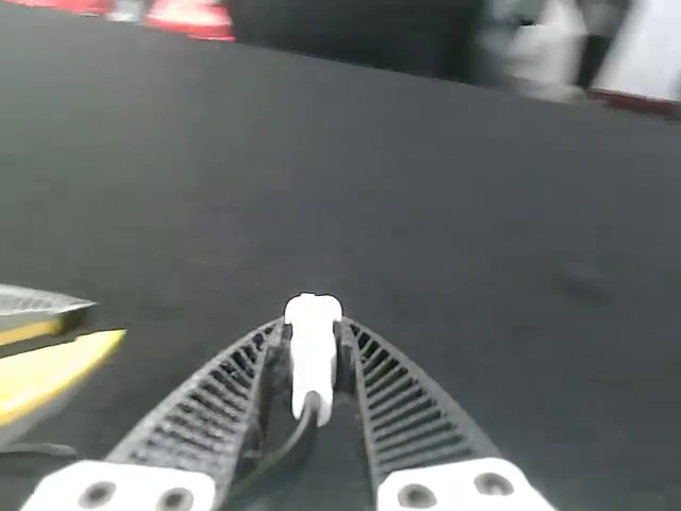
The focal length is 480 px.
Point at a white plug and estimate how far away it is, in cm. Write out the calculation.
Pixel: (311, 313)
Edges: (290, 357), (336, 362)
Size in the image = √((336 − 290)² + (362 − 357)²) = 46 px
Physical size ≈ 1.1 cm
Distance from the camera = focal length × physical size ÷ size in the image = 480 × 1.1 ÷ 46 = 11.5 cm
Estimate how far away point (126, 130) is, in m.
0.41
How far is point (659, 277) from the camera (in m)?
0.29
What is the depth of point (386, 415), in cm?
9.0
